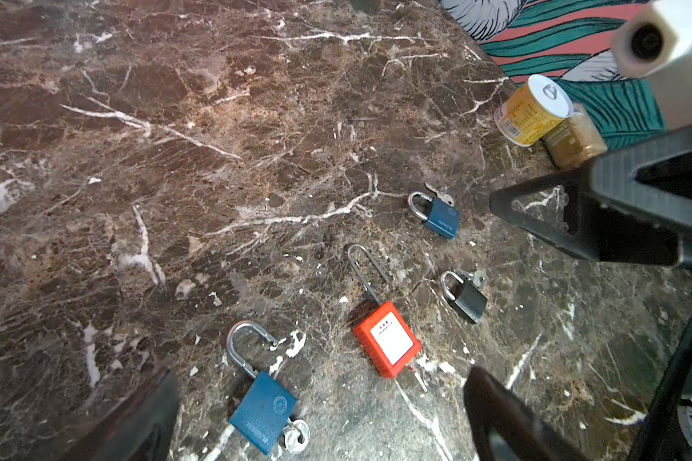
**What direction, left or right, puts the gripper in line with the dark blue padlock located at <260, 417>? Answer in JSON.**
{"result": "left"}

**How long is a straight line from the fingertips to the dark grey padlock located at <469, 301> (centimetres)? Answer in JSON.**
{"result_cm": 25.7}

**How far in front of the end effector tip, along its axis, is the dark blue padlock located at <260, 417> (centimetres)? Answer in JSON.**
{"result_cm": 6.5}

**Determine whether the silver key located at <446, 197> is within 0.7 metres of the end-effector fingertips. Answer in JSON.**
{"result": true}

